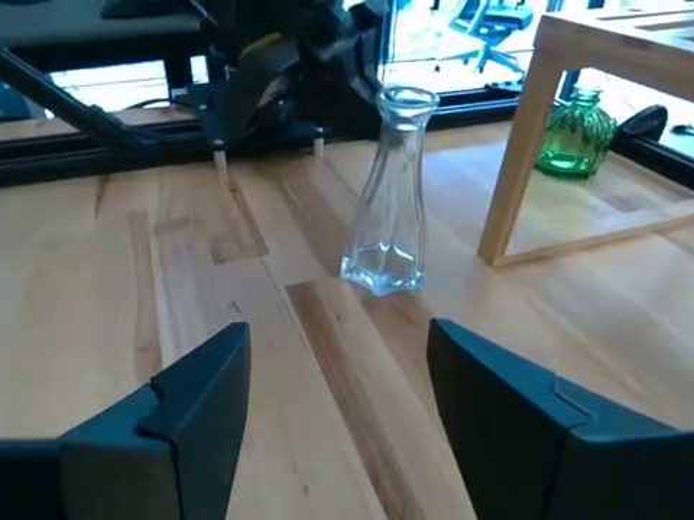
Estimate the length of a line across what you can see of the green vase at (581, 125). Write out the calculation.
True size ≈ 8.2 cm
Edge pixels: (564, 176), (593, 90)
Size in pixels = sqrt((593 - 564)^2 + (176 - 90)^2) = 91 px
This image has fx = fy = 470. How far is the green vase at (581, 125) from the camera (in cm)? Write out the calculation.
Distance = focal length * true size / size in pixels = 470 * 8.2 / 91 = 42.4 cm
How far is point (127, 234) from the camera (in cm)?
38.5
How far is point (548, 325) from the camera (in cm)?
30.1
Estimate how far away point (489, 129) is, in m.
0.562
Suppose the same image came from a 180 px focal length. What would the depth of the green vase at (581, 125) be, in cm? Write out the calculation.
Distance = focal length * true size / size in pixels = 180 * 8.2 / 91 = 16.2 cm
